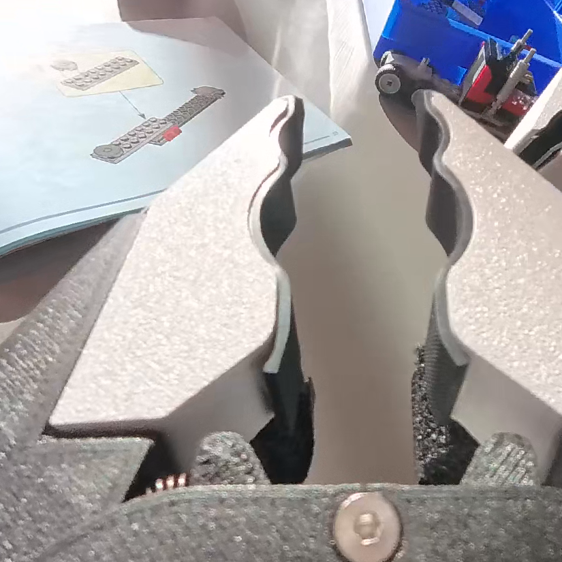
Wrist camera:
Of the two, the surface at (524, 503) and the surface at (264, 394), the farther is the surface at (264, 394).
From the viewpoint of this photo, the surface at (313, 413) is 195 millimetres away.
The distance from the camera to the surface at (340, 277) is 236 millimetres.
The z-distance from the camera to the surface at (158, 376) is 76 millimetres.
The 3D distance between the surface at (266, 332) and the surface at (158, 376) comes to 14 millimetres.
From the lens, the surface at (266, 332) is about 78 millimetres away.
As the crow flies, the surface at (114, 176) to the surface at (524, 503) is 204 millimetres.
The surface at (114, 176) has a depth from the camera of 227 millimetres.
